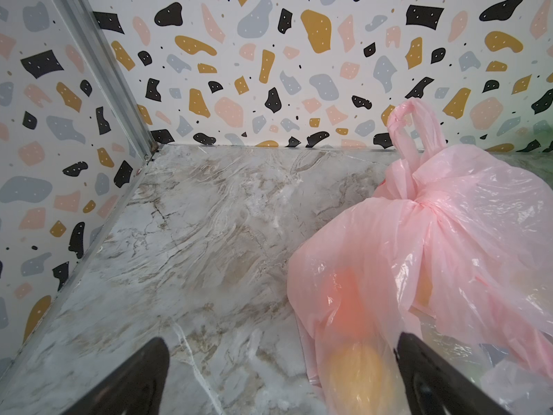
From where the camera sits, does point (96, 364) lie nearer than point (202, 41)? Format: JSON
Answer: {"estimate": true}
What's the extra depth of point (515, 124) beyond point (422, 347)? I need it in inches. Format: JSON
Answer: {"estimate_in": 14.4}
What's the length of the vector from point (11, 170) to point (515, 124)? I need it in inches. Format: JSON
Answer: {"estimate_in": 32.5}
